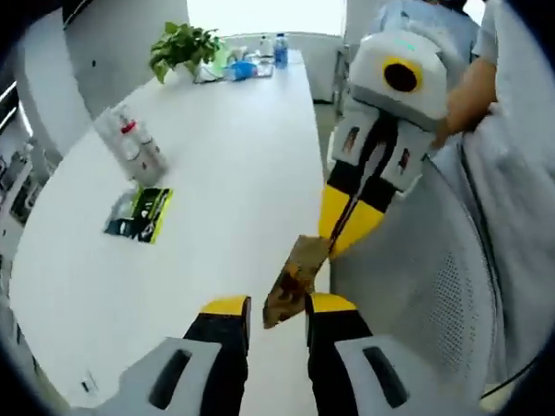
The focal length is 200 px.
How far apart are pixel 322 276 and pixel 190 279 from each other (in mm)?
182

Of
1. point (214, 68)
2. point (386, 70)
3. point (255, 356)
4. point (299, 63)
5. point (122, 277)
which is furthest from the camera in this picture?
point (299, 63)

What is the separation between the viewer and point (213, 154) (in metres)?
0.40

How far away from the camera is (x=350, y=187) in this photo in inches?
5.11

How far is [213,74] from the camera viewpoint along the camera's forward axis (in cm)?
76.4

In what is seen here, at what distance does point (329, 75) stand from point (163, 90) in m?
1.89

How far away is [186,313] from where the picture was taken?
0.21 m

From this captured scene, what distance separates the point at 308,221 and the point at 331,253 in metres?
0.17

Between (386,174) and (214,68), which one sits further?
(214,68)

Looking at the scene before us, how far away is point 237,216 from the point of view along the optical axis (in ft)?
0.99

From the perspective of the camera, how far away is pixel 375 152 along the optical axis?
0.14 metres

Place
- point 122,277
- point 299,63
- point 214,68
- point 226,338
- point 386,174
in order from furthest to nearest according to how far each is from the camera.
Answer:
1. point 299,63
2. point 214,68
3. point 122,277
4. point 386,174
5. point 226,338

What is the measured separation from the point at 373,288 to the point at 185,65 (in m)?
1.05

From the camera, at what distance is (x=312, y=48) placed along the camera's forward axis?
160.5cm

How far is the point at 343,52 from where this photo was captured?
4.908 feet

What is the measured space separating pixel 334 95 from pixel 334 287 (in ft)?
7.61

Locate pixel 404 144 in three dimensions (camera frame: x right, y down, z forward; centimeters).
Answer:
(9.6, -4.7, 11.9)

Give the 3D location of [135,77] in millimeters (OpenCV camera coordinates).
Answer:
(-1943, -1765, 1669)

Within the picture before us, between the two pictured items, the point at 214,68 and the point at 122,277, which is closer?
the point at 122,277

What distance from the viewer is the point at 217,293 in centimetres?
23.1

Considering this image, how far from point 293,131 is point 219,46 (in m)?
0.77

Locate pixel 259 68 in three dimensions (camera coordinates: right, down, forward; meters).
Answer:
(-0.094, -0.699, 0.796)

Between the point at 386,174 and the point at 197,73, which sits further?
the point at 197,73
